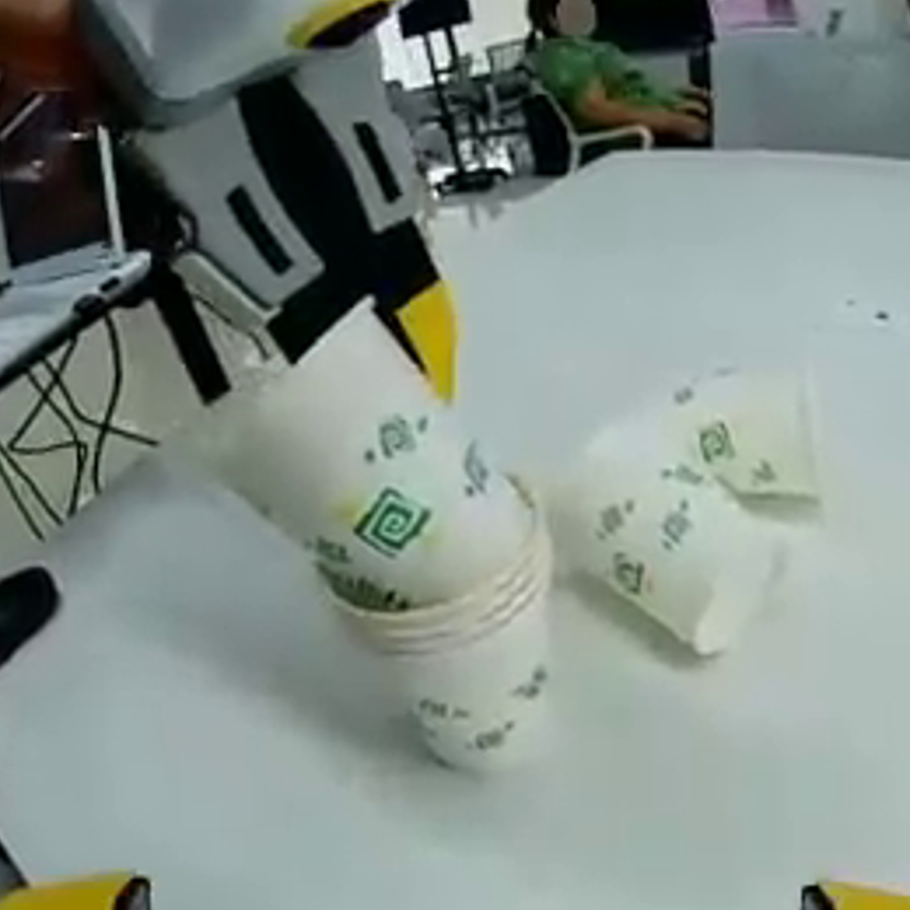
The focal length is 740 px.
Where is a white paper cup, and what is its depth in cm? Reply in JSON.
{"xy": [649, 526], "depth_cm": 27.7}
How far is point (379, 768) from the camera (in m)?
0.286
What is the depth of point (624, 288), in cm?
60.7
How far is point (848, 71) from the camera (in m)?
0.813
